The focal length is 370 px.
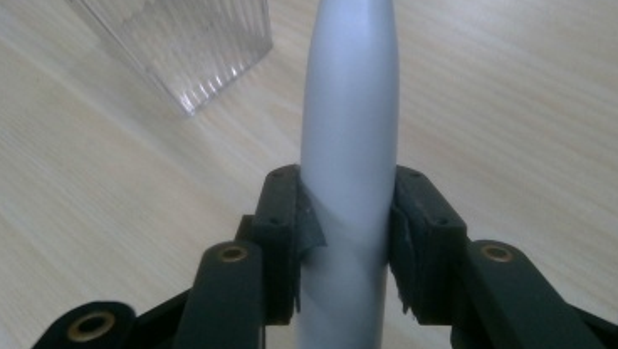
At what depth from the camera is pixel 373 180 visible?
0.286 ft

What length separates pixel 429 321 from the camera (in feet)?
0.26

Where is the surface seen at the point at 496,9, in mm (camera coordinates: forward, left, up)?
(240, -125, 110)

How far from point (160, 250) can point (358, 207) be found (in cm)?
14.8

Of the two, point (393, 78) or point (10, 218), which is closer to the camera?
point (393, 78)

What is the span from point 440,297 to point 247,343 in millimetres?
44

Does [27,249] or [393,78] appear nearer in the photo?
[393,78]

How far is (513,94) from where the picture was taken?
0.22 metres

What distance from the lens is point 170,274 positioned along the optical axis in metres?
0.19

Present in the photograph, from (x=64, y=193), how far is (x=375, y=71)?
0.21 m

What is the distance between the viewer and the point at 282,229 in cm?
7.2

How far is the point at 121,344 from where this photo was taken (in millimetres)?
54

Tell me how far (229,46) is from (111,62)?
0.315 feet

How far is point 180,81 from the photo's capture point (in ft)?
0.63

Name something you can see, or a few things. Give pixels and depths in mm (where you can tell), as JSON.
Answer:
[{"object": "clear plastic box", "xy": [180, 36]}, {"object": "long white electric toothbrush", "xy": [350, 136], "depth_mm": 85}]

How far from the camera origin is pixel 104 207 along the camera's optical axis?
20.8 centimetres

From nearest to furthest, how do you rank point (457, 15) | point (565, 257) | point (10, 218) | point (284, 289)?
point (284, 289) < point (565, 257) < point (10, 218) < point (457, 15)

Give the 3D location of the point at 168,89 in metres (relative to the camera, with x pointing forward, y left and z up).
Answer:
(0.192, 0.074, 0.045)
